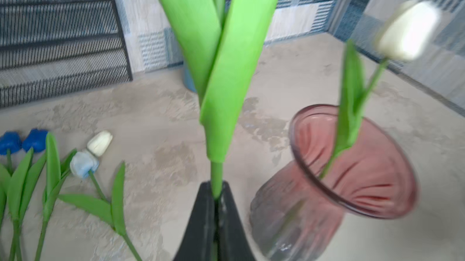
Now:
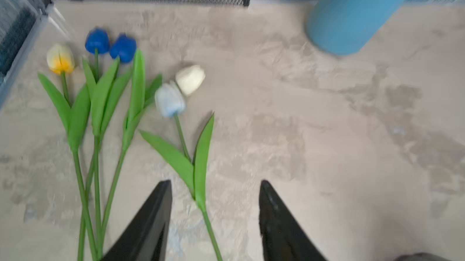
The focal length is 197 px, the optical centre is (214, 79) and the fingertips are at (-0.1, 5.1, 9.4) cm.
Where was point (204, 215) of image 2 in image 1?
[125, 238]
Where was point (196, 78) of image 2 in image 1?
[104, 139]
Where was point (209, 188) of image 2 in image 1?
[128, 217]
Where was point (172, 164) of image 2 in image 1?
[93, 212]
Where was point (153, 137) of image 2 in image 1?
[72, 196]
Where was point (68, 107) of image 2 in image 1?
out of view
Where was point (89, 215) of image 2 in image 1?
out of view
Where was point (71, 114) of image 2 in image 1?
out of view
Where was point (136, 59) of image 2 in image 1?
[49, 142]
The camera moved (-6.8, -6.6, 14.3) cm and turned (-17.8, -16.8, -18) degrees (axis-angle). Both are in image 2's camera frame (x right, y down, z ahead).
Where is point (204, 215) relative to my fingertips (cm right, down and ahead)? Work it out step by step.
Same point in image 1: (125, 238)
Lens distortion: small
Without the rotation = (125, 238) rotated by (17.8, 16.8, 18) degrees = (170, 128)
Shift in y = 128 - 215 = -87 px
Pixels from centre = 128 - 79 = 49 px
Depth = (focal length * move down - pixels from centre * move ahead) / shift = (197 * (-6.6) - 49 * 14.3) / (-87) = (-1300.2 - 700.7) / (-87) = -2000.9 / (-87) = 23.0 cm
Right of the camera ≈ -1.1 cm
Down from the camera ≈ 14.9 cm
From the fingertips = (right, down, depth) - fingertips = (-1.1, 14.9, 23.0) - (-0.1, 5.1, 9.4) = (-1.0, 9.8, 13.6) cm
Is that point where the fingertips would close? no
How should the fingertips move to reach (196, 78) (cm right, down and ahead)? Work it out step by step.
Same point in image 1: (104, 139)
Lens distortion: small, but non-square pixels can throw off triangulation
Depth by eye ≈ 28.2 cm
Right of the camera ≈ -2.6 cm
Down from the camera ≈ -0.3 cm
From the fingertips = (right, down, depth) - fingertips = (-2.6, -0.3, 28.2) - (-0.1, 5.1, 9.4) = (-2.5, -5.4, 18.8) cm
Is that point where the fingertips would close? no
